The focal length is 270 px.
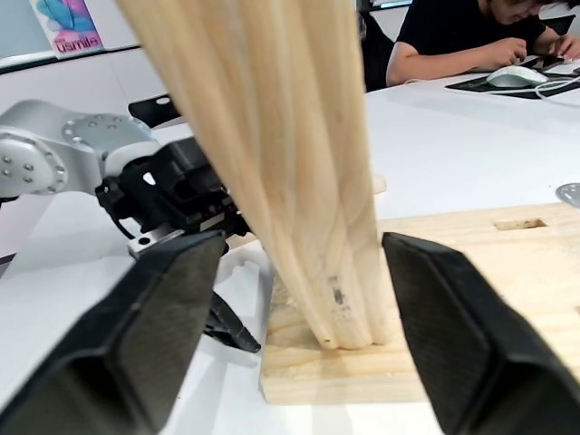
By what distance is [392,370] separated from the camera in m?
0.13

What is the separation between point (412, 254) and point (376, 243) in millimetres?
22

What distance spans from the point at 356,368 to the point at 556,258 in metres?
0.14

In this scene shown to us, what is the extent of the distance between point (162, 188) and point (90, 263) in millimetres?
187

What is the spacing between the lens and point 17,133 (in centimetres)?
17.8

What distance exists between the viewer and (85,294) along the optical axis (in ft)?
0.81

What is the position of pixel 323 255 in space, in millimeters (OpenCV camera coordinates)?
(11, 8, 98)

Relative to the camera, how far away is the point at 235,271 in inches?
9.29

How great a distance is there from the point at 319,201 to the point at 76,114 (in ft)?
0.74

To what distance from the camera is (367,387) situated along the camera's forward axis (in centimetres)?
13.6

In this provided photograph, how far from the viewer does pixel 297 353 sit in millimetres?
149

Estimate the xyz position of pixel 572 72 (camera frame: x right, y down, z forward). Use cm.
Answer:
(59.6, -34.1, 56.7)

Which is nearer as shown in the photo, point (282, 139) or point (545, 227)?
point (282, 139)

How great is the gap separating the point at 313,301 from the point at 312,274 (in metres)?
0.02

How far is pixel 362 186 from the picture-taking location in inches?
3.21

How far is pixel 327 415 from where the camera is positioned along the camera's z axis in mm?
138

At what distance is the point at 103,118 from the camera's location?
0.691 feet

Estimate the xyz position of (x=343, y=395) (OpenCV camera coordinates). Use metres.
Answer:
(0.025, 0.083, 0.140)

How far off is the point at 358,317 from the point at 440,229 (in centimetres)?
11.9

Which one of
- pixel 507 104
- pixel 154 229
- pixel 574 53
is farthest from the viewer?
pixel 574 53

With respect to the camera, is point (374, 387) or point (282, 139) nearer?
point (282, 139)

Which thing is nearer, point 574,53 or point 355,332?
point 355,332

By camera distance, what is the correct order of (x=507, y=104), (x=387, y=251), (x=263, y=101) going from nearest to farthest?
(x=263, y=101), (x=387, y=251), (x=507, y=104)
